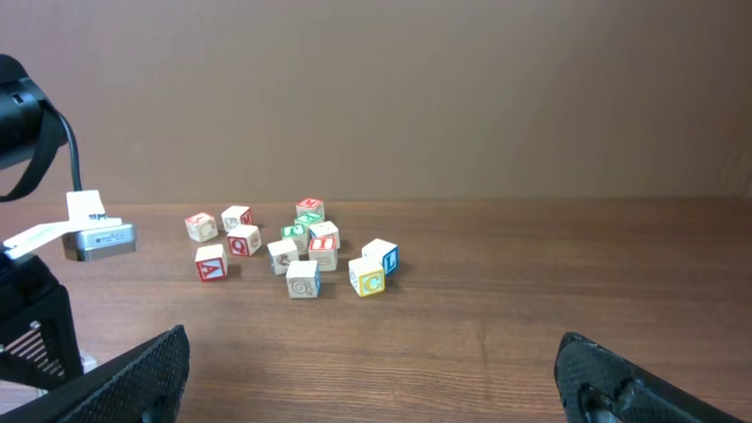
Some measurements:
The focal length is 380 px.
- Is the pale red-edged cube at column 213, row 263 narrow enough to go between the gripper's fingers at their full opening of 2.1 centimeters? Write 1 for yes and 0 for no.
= 0
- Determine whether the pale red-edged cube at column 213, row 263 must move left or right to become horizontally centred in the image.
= right
